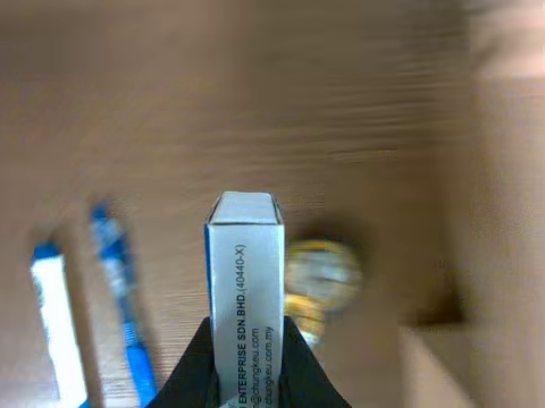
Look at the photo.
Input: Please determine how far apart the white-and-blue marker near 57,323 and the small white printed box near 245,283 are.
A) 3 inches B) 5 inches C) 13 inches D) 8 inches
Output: D
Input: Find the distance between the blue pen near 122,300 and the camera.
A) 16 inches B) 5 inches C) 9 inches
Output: C
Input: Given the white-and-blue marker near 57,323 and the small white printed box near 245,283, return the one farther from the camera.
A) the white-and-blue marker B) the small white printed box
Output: A
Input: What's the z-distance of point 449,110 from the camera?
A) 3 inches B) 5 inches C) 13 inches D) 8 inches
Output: D
